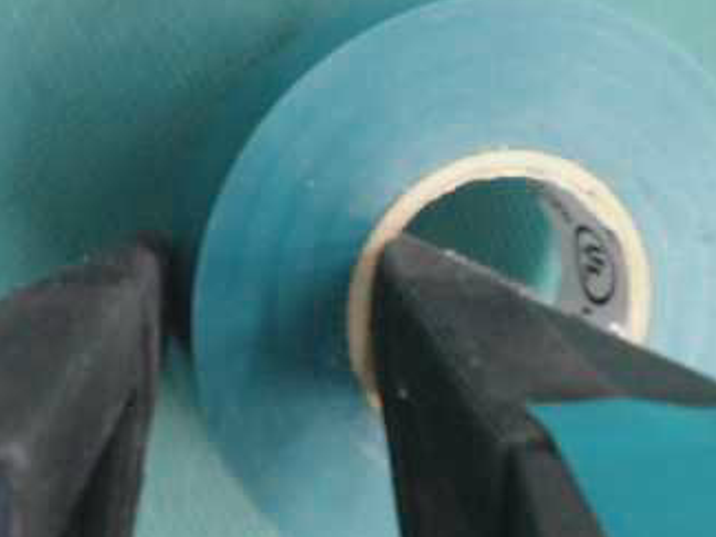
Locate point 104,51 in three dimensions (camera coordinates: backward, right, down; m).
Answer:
(-0.168, -0.031, -0.026)

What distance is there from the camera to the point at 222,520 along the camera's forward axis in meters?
0.190

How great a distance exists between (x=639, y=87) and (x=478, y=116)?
0.059 ft

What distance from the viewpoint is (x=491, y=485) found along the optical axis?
0.102 metres

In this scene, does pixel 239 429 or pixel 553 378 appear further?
pixel 239 429

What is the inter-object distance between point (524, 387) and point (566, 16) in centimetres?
5.1

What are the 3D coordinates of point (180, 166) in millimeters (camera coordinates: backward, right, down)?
(-176, -22, -13)

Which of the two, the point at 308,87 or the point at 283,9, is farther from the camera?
the point at 283,9

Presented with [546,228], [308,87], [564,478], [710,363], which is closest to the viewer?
[564,478]

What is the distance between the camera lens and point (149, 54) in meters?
0.171

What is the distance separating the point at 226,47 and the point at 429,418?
0.068m

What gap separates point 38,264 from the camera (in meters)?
0.172

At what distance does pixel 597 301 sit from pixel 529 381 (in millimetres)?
55

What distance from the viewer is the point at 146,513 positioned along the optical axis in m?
0.185

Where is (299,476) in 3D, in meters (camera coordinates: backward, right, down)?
(-0.149, -0.006, 0.022)

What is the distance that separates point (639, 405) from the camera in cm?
10.0

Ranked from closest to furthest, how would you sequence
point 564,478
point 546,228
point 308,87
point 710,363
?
1. point 564,478
2. point 308,87
3. point 710,363
4. point 546,228

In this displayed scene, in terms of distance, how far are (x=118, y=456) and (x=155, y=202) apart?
5.2 centimetres

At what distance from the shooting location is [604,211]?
15.2 cm

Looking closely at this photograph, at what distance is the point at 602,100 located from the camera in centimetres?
14.8

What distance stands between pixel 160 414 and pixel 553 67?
71 mm

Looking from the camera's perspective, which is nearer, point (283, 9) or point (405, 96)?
point (405, 96)

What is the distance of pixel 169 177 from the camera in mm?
176
